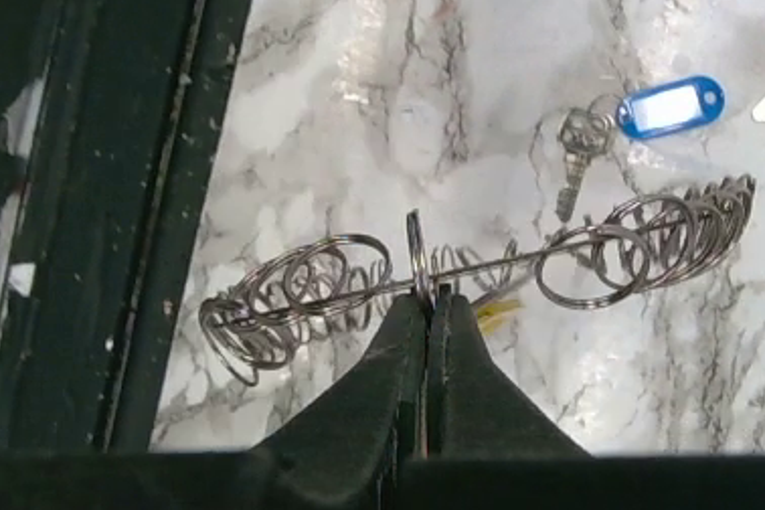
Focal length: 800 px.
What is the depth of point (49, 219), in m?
0.389
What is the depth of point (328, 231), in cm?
37.7
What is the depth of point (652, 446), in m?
0.366
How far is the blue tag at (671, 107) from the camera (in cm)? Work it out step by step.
True size: about 4.9 cm
Endpoints: (617, 121), (723, 94)
Size in the image = sqrt((723 - 617)^2 + (121 - 94)^2) = 109 px
Depth = focal length * true size / size in the image = 800 * 4.9 / 109 = 36.0 cm
